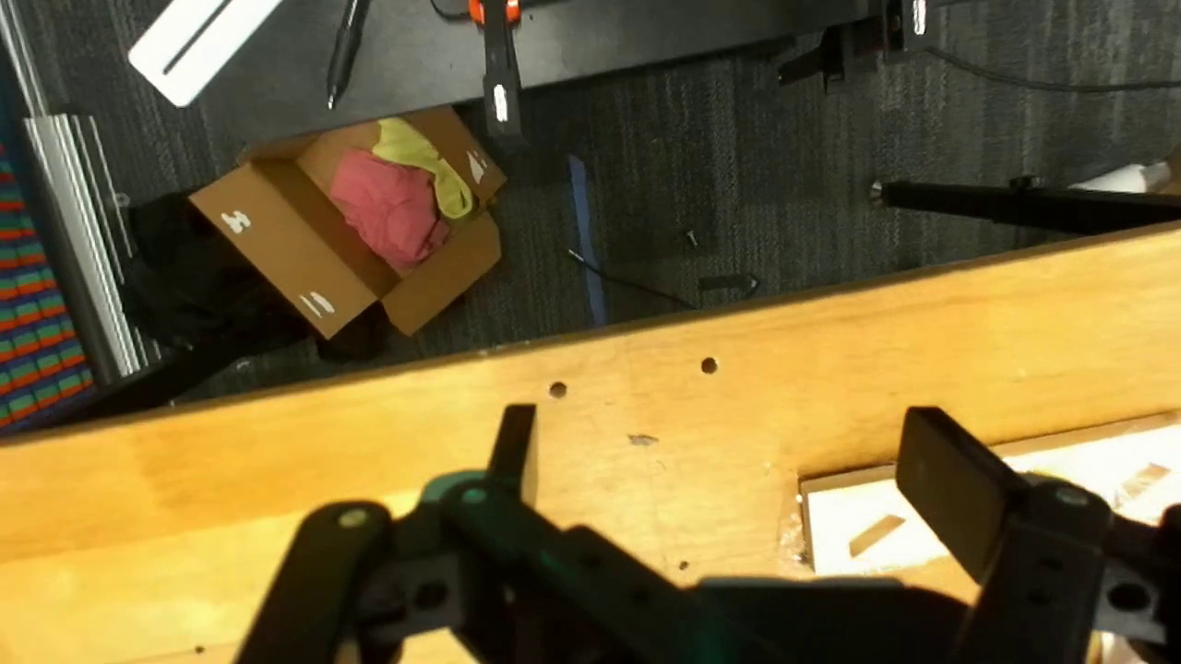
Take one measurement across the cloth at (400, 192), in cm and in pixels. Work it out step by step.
Physical size: about 16.2 cm
Endpoints: (358, 231), (424, 171)
Apparent size = sqrt((424 - 358)^2 + (231 - 171)^2) = 89 px
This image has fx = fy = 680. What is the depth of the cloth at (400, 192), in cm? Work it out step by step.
Distance from the camera = focal length * physical size / apparent size = 680 * 16.2 / 89 = 123.8 cm
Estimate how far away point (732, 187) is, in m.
1.245
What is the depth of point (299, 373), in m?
1.321
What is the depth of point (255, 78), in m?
0.418
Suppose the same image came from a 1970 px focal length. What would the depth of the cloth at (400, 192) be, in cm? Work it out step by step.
Distance from the camera = focal length * physical size / apparent size = 1970 * 16.2 / 89 = 358.6 cm
